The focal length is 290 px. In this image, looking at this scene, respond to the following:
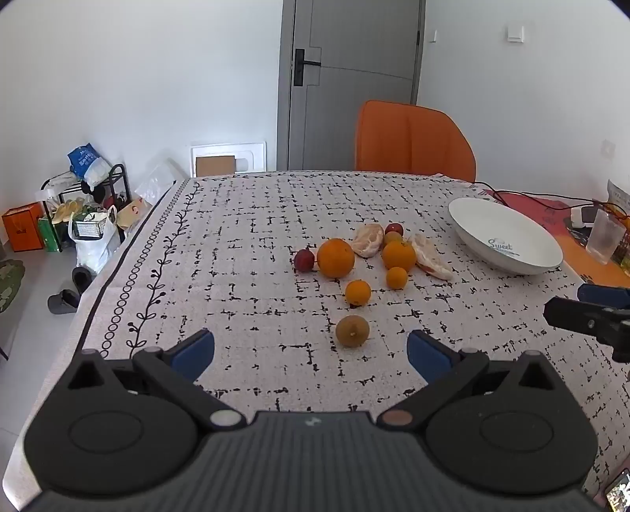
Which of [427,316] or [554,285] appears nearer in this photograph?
[427,316]

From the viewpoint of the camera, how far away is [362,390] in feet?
0.66

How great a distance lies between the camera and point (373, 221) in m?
0.42

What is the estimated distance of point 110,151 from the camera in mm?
1455

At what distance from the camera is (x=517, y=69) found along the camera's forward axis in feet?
2.56

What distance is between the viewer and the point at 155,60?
1.22 meters

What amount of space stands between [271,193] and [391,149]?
0.52 m

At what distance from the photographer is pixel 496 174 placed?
108.0cm

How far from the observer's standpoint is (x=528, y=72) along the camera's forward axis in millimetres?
731

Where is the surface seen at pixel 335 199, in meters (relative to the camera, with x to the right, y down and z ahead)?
(0.038, -0.105, 0.473)

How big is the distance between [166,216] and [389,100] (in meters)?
1.70

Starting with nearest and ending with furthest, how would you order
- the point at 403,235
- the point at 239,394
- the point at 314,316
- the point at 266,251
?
the point at 239,394 < the point at 314,316 < the point at 266,251 < the point at 403,235

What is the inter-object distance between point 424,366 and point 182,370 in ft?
0.31

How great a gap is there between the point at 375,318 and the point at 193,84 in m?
1.72

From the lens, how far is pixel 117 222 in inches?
55.63

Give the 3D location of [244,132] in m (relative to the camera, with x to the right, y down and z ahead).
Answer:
(-0.408, -0.783, 1.606)

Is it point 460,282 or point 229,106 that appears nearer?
point 460,282
